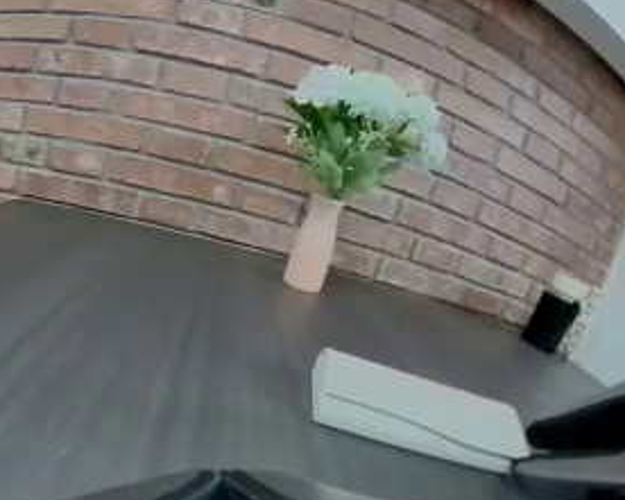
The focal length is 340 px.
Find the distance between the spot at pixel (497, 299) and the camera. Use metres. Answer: 0.79 metres.
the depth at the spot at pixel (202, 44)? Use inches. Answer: 21 inches.
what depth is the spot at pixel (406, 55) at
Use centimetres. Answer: 62 centimetres.
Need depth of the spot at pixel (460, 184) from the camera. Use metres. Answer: 0.70 metres.
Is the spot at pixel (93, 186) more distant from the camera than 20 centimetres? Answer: Yep.
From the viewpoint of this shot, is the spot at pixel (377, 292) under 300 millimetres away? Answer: Nope.
